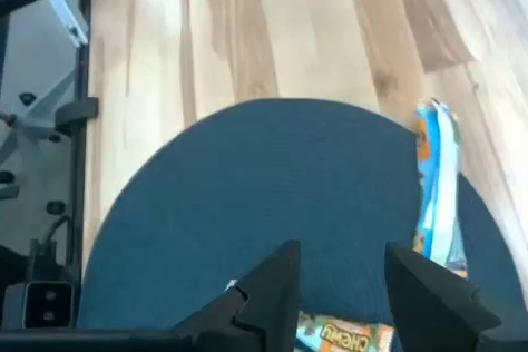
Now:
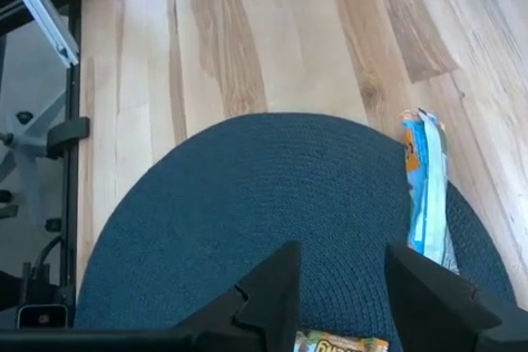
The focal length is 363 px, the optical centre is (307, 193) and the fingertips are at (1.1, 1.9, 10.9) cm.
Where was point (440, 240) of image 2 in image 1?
[449, 229]
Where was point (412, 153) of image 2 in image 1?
[424, 141]
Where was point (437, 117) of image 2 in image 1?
[450, 107]
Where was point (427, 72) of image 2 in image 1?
[441, 63]
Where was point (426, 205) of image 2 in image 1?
[436, 194]
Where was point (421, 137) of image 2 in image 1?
[434, 126]
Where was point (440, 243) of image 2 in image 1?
[449, 232]
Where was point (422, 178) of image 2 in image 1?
[433, 168]
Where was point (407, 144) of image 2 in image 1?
[419, 133]
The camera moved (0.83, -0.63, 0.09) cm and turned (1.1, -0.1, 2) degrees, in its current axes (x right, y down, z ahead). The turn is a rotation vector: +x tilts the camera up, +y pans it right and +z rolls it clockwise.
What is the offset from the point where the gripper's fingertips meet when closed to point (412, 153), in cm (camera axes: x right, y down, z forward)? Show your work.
Same point in image 1: (424, 141)
Lens distortion: small
Corrected for the turn = (424, 141) rotated by (-1.1, 0.1, -2) degrees = (423, 144)
Disparity in x = 423 − 412 = 11 px
Pixels from centre = 423 − 307 = 116 px
Depth = (focal length × move right − pixels from centre × move ahead) / disparity = (363 × 0.83 − 116 × 0.09) / 11 = (301.29 − 10.44) / 11 = 290.85 / 11 = 26.4 cm
Right of the camera = (x − centre x) × depth / focal length = (412 − 307) × 26.4 / 363 = 7.6 cm
Down from the camera = (y − centre y) × depth / focal length = (153 − 193) × 26.4 / 363 = -2.9 cm
From the fingertips = (right, down, depth) − fingertips = (7.6, -2.9, 26.4) − (1.1, 1.9, 10.9) = (6.5, -4.8, 15.5) cm
Between the fingers? no
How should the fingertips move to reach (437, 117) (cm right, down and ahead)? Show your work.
Same point in image 1: (450, 107)
Lens distortion: small
Corrected for the turn = (450, 107) rotated by (-1.1, 0.1, -2) degrees = (447, 109)
Disparity in x = 447 − 437 = 10 px
Pixels from centre = 447 − 307 = 140 px
Depth = (focal length × move right − pixels from centre × move ahead) / disparity = (363 × 0.83 − 140 × 0.09) / 10 = (301.29 − 12.6) / 10 = 288.69 / 10 = 28.9 cm
Right of the camera = (x − centre x) × depth / focal length = (437 − 307) × 28.9 / 363 = 10.3 cm
Down from the camera = (y − centre y) × depth / focal length = (117 − 193) × 28.9 / 363 = -6.1 cm
From the fingertips = (right, down, depth) − fingertips = (10.3, -6.1, 28.9) − (1.1, 1.9, 10.9) = (9.2, -8.0, 18.0) cm
Between the fingers? no
